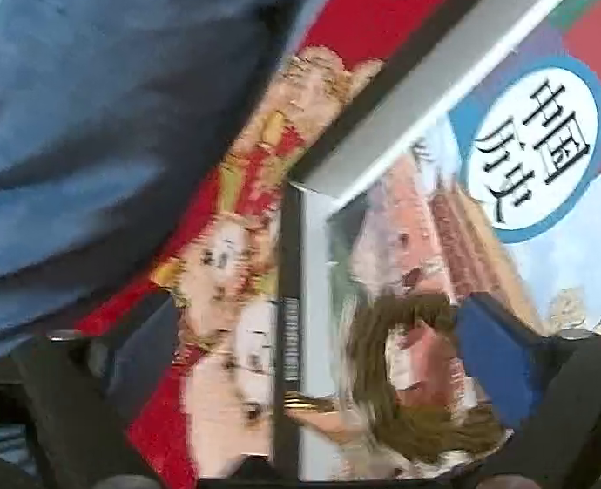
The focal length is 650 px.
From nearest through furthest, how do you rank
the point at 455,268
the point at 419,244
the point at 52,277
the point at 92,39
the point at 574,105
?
the point at 574,105 < the point at 455,268 < the point at 419,244 < the point at 92,39 < the point at 52,277

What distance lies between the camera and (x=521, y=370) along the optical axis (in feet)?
0.33

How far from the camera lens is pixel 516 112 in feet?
0.89

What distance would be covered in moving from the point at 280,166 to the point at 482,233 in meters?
0.26

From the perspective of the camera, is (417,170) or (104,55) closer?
(417,170)

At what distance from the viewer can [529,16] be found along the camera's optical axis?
0.28 meters

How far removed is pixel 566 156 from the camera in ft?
0.78

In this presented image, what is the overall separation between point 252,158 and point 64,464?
0.50 meters

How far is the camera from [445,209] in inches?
11.74

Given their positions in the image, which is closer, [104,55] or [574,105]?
[574,105]

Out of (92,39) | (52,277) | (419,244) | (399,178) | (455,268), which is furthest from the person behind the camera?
(52,277)

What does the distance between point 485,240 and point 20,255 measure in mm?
509

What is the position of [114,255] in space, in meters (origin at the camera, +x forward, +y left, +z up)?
(0.662, 0.194, -0.015)

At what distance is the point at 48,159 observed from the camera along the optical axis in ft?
2.00

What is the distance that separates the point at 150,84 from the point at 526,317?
0.46 metres

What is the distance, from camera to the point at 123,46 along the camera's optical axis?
567mm

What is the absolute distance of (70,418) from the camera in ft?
0.24

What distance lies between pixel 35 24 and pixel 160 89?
0.458ft

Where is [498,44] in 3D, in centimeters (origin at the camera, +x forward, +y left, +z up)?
(29.6, -9.7, 9.6)

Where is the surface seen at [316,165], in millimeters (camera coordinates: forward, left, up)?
(382, -9, 47)

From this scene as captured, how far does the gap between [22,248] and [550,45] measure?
0.54 metres

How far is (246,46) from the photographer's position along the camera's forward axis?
63.7cm

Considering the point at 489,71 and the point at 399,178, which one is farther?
the point at 399,178
